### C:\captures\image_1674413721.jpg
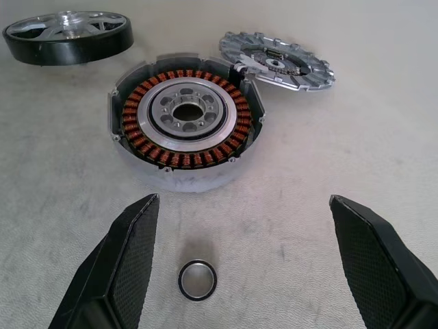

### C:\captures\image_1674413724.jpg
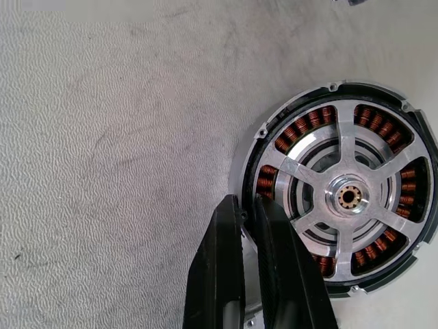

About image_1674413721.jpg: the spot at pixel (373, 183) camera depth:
6.5 inches.
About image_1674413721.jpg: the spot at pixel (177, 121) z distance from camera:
6.0 inches.
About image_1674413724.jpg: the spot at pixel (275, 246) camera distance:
2.9 inches.
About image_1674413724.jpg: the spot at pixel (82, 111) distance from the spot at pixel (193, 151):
1.8 inches.
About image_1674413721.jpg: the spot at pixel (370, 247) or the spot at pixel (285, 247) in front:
The spot at pixel (370, 247).
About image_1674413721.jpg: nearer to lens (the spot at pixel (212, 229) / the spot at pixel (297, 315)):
The spot at pixel (297, 315).
